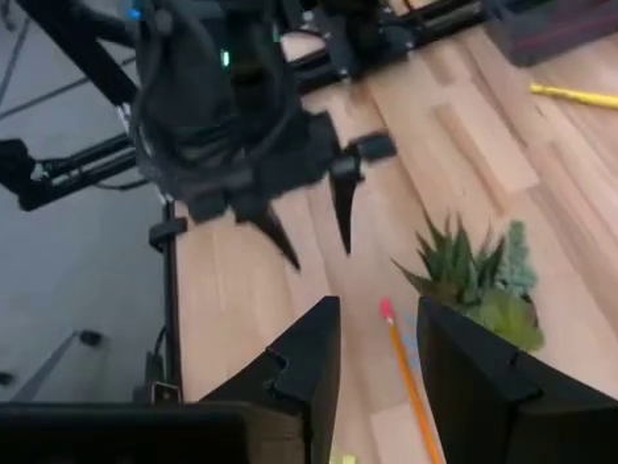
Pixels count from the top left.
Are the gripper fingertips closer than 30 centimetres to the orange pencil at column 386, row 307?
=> Nope
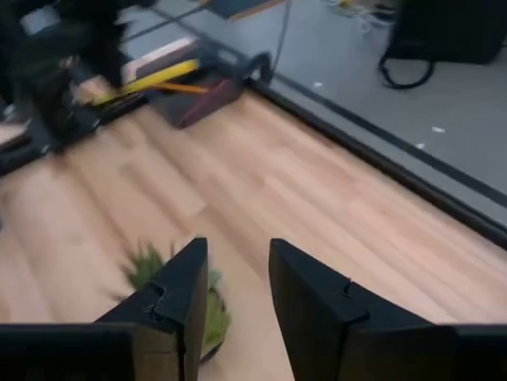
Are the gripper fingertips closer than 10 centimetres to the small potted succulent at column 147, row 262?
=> Nope
